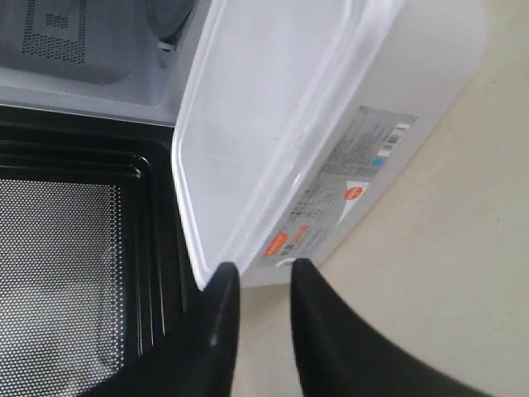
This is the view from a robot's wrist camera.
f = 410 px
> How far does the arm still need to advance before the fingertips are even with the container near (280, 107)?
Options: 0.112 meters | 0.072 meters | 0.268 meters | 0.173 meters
0.072 meters
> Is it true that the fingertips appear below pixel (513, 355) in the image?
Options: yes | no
no
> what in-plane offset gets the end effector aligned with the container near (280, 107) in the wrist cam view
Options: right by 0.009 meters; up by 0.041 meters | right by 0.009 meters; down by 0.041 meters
right by 0.009 meters; up by 0.041 meters
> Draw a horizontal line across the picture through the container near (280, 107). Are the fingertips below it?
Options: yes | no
yes
